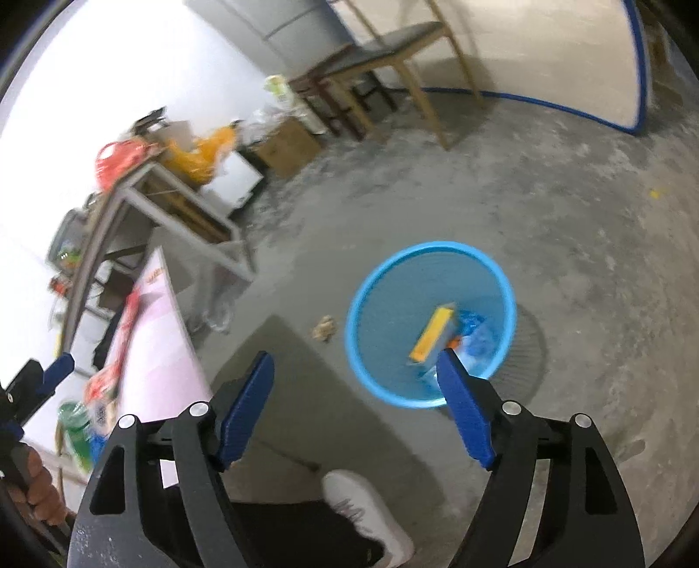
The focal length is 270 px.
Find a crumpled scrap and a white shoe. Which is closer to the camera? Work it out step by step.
Crumpled scrap: pixel (324, 328), depth ≈ 75.2 cm
White shoe: pixel (371, 515), depth ≈ 38.3 cm
Depths: 38.3 < 75.2
Closer to the camera: white shoe
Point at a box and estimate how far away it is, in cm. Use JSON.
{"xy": [430, 334], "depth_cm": 52.0}
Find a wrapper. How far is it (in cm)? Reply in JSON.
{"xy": [473, 328], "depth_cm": 50.6}
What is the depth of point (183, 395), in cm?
23.0
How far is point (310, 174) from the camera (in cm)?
134.1
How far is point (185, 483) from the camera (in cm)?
4.3
